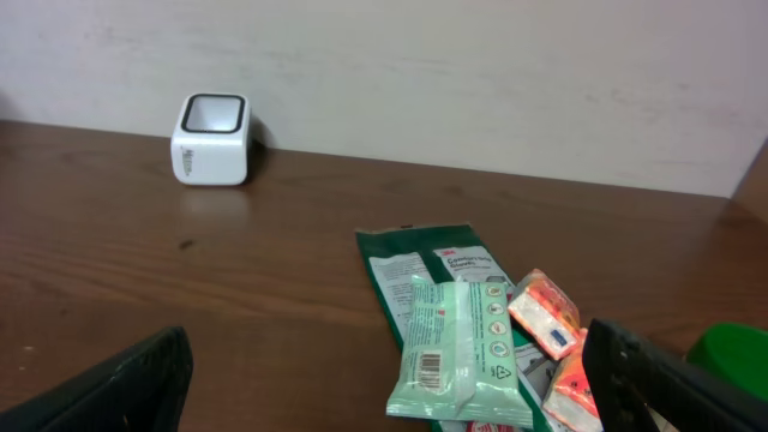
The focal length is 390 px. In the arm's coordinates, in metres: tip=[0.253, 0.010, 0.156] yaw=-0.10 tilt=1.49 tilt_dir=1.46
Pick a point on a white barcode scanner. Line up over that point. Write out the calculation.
White barcode scanner: pixel (211, 138)
Where the gripper would land: below the picture
Error right in the picture ≈ -0.201 m
Error up in the picture ≈ 0.388 m
Picture right, in the arm's axes = (cos(yaw), sin(yaw)) = (cos(-0.10), sin(-0.10)) = (0.995, -0.100)
Picture up, in the arm's axes = (-sin(yaw), cos(yaw)) = (0.100, 0.995)
Move = error right · picture right + error up · picture up = -0.201 · (0.995, -0.100) + 0.388 · (0.100, 0.995) = (-0.161, 0.406) m
Target = tip + move = (0.253, 0.010) + (-0.161, 0.406) = (0.092, 0.416) m
Length of the move = √((-0.161)² + 0.406²) = 0.437 m
Lined up before the move (within 0.02 m)? 0.437 ≥ 0.02, so no
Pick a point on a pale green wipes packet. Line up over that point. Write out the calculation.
Pale green wipes packet: pixel (457, 383)
Where the gripper would land: below the picture
Error right in the picture ≈ 0.057 m
Error up in the picture ≈ 0.094 m
Picture right, in the arm's axes = (cos(yaw), sin(yaw)) = (cos(-0.10), sin(-0.10)) = (0.995, -0.100)
Picture up, in the arm's axes = (-sin(yaw), cos(yaw)) = (0.100, 0.995)
Move = error right · picture right + error up · picture up = 0.057 · (0.995, -0.100) + 0.094 · (0.100, 0.995) = (0.066, 0.088) m
Target = tip + move = (0.253, 0.010) + (0.066, 0.088) = (0.319, 0.098) m
Length of the move = √(0.066² + 0.088²) = 0.110 m
Lined up before the move (within 0.02 m)? 0.110 ≥ 0.02, so no
